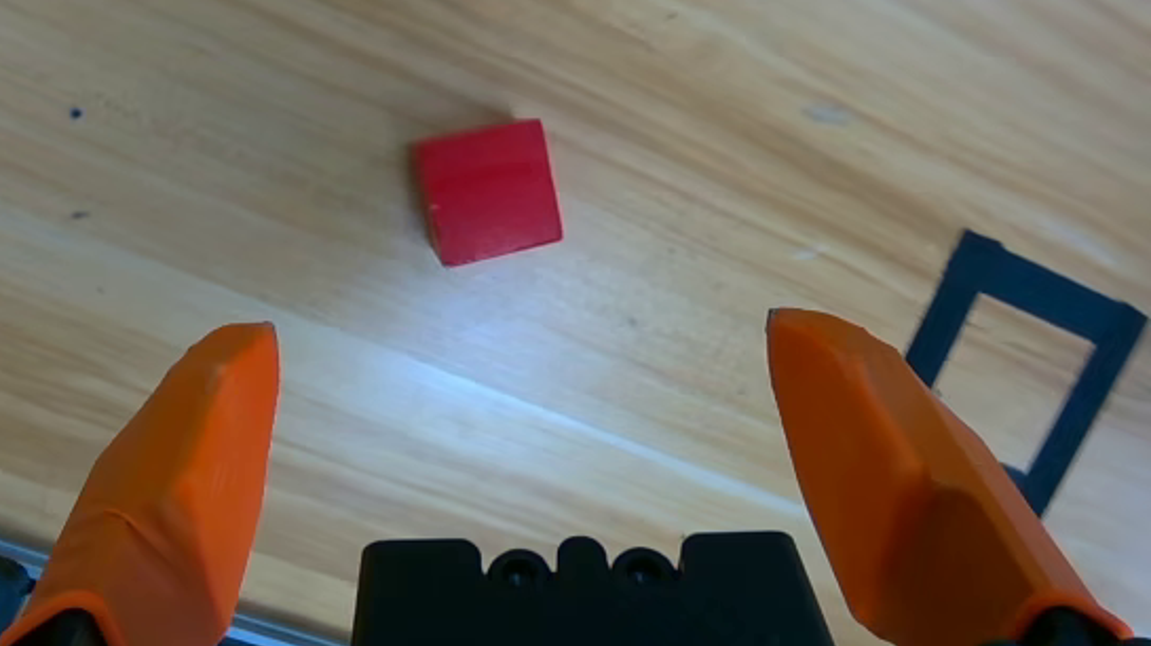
Q: At what distance from the camera does the red cube appear? Give it in inches. Number only.
A: 10.3
Q: Jaw opening for the red cube? Give it in inches. Number only.
A: 1.6
